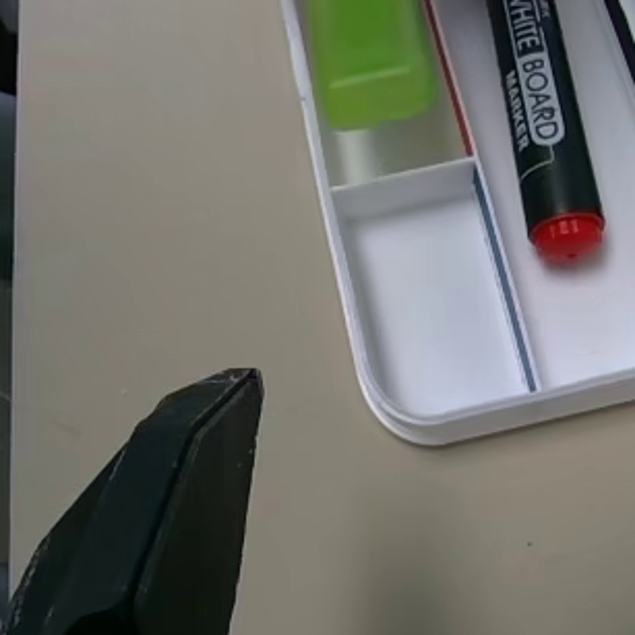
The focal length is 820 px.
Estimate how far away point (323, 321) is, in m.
0.198
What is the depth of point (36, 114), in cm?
22.0
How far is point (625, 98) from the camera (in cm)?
20.9
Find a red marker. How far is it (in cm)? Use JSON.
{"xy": [561, 201], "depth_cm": 19.0}
